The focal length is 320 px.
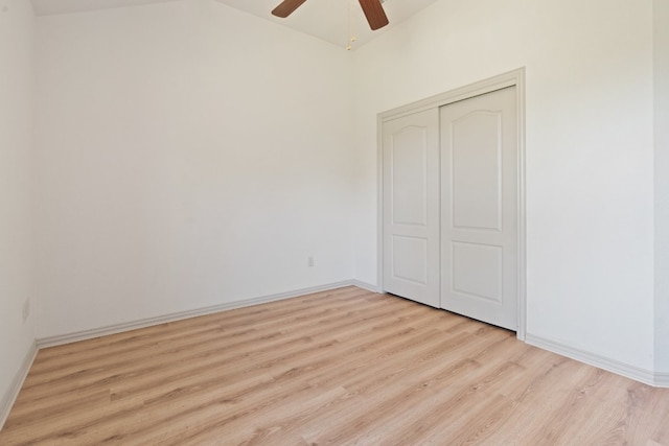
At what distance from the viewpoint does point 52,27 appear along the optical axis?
2439 millimetres

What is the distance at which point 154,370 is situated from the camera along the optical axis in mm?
2105

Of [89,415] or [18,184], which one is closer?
[89,415]

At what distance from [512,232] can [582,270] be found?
528 millimetres

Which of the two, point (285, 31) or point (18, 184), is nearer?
point (18, 184)

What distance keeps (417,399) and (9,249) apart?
2.45m

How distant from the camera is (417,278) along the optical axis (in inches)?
135

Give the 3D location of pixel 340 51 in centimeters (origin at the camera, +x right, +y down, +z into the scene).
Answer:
(7, -211, 396)

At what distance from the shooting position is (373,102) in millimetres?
3801

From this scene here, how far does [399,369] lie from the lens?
2.08 metres

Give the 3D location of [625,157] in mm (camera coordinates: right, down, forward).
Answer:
(1761, -398, 1948)

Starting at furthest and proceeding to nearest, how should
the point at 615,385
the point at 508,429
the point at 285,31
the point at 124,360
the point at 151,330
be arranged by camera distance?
1. the point at 285,31
2. the point at 151,330
3. the point at 124,360
4. the point at 615,385
5. the point at 508,429

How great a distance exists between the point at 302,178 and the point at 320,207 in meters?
0.41

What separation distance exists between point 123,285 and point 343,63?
3.40m

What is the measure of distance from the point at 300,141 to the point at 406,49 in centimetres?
147

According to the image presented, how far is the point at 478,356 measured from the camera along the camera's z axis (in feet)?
7.28

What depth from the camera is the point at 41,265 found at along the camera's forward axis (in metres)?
2.44

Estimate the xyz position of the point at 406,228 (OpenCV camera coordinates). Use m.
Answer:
(0.78, 0.06, 3.51)

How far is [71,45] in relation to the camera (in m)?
2.50

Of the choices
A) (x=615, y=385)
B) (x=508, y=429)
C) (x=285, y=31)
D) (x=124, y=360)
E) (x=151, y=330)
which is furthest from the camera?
(x=285, y=31)

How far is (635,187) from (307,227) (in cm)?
283

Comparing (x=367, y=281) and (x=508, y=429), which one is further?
(x=367, y=281)

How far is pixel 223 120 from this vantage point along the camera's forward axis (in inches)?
125
